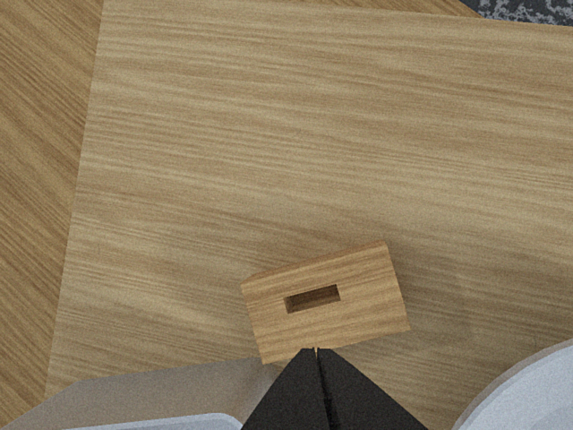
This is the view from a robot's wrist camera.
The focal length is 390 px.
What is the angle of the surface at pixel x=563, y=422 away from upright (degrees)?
Roughly 90°
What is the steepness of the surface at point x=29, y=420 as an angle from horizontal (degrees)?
Roughly 90°
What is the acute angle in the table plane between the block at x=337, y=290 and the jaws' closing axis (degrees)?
Roughly 17°
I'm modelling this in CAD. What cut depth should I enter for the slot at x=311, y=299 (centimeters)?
Roughly 1.5 cm
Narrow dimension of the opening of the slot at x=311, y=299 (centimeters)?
Roughly 0.8 cm
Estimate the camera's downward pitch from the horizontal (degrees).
Roughly 80°
